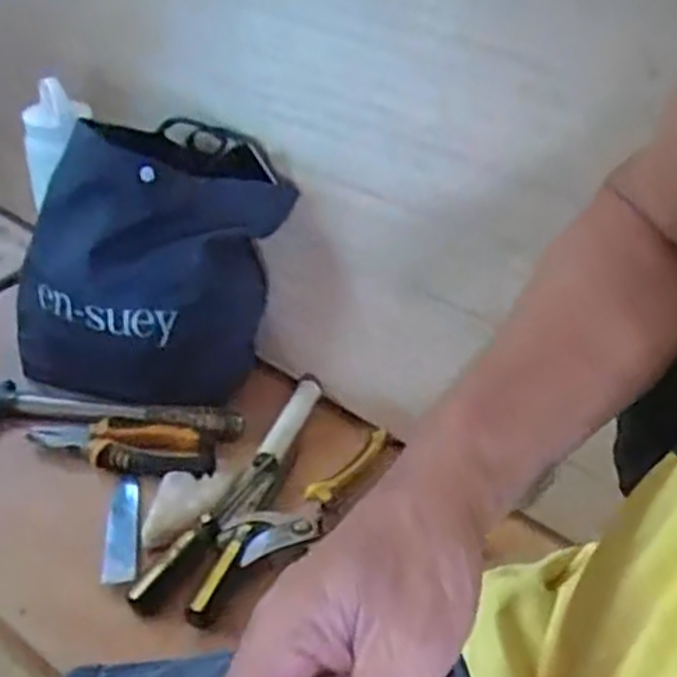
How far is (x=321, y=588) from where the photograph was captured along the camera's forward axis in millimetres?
280

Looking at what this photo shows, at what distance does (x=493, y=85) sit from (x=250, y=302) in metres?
0.278

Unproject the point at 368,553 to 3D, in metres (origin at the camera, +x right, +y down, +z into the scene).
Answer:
(0.011, 0.076, 0.288)

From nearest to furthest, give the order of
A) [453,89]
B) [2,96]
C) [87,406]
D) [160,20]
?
[453,89] → [87,406] → [160,20] → [2,96]

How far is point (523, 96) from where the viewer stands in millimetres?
618

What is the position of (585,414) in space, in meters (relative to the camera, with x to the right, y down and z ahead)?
(0.114, 0.035, 0.372)

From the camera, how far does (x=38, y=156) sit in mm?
764

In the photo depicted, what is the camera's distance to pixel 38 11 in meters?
0.913

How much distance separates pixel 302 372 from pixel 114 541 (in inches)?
8.97

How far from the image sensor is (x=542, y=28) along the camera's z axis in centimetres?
60.1

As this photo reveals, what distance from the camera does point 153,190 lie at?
2.151 feet

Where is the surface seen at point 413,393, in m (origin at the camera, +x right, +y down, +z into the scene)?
(0.063, 0.047, 0.686)

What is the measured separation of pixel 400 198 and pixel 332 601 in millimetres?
468

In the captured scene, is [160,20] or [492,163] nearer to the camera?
[492,163]

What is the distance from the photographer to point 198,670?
480 millimetres

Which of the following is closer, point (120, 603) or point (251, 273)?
point (120, 603)

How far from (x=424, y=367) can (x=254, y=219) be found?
196 mm

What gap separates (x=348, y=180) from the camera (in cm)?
70.9

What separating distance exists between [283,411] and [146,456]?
0.403 ft

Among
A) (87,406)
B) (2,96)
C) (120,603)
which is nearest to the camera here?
(120,603)

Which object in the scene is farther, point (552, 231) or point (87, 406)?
point (87, 406)

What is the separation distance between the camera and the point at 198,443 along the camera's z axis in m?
0.692

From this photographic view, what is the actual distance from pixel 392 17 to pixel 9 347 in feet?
1.594
